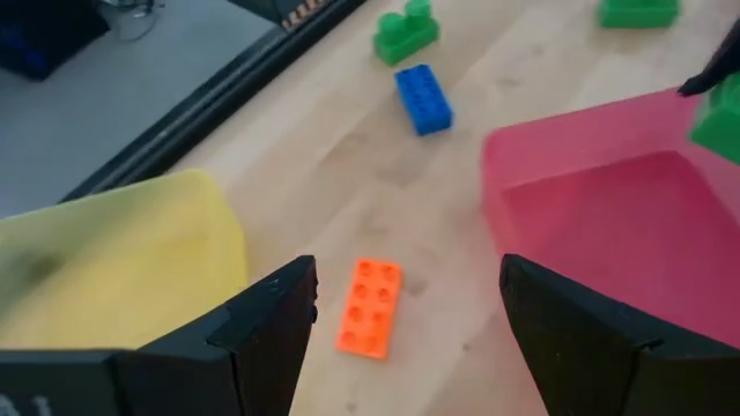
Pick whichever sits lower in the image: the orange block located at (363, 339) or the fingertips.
the orange block located at (363, 339)
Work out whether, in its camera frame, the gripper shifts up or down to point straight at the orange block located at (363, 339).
down
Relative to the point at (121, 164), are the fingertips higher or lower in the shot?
lower
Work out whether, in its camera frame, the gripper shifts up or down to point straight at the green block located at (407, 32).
up
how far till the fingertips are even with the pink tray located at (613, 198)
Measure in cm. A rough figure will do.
17cm
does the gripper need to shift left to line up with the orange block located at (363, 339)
yep
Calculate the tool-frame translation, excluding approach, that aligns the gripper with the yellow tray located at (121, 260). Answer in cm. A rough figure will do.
left: 22cm / down: 9cm
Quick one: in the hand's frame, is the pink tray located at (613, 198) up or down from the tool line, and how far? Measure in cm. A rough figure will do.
down: 3cm
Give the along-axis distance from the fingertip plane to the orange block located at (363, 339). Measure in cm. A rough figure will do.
10cm
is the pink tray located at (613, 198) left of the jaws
nope
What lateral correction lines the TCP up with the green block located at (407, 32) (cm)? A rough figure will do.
right: 2cm
